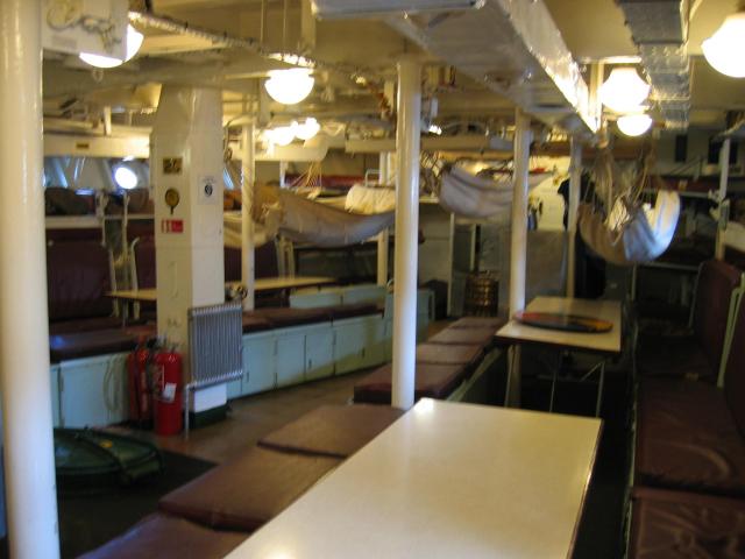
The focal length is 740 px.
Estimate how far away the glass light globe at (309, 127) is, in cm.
860.9
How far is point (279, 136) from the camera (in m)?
8.95
